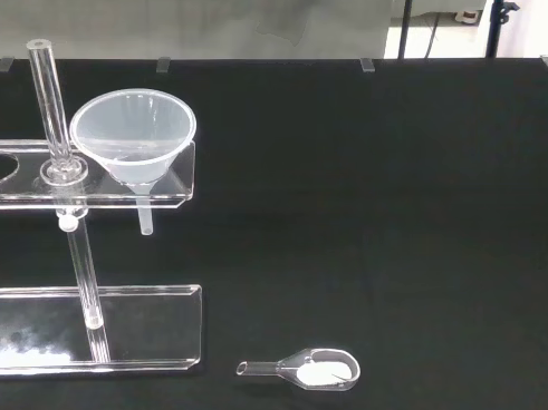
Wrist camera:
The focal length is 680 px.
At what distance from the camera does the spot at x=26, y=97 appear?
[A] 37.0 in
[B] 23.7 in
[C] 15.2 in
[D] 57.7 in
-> [A] 37.0 in
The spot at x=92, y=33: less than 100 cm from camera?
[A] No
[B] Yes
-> [A] No
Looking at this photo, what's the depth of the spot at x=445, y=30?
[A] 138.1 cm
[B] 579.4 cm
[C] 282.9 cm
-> [C] 282.9 cm
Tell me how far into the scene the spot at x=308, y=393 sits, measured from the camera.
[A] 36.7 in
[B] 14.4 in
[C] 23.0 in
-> [C] 23.0 in
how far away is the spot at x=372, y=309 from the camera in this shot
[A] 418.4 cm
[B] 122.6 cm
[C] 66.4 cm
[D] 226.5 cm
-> [C] 66.4 cm
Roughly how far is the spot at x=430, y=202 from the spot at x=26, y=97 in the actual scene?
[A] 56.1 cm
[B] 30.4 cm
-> [A] 56.1 cm
